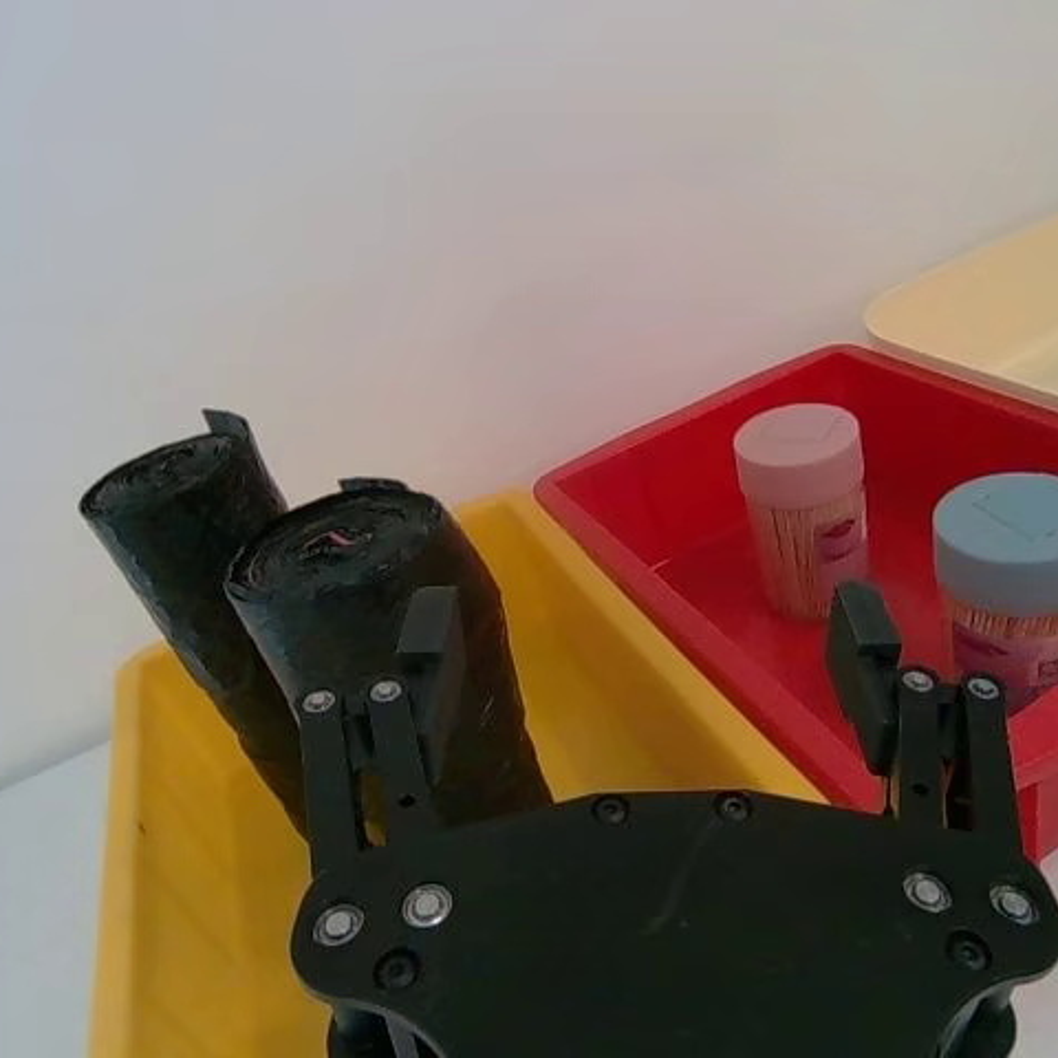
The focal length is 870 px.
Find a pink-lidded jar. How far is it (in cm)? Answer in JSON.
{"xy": [799, 519], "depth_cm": 35.7}
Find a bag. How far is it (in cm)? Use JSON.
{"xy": [371, 609], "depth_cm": 18.7}
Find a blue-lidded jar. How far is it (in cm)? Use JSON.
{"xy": [1019, 589], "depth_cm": 26.6}
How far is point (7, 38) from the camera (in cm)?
30.4
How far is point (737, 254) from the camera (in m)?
0.492
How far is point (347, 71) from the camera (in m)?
0.361
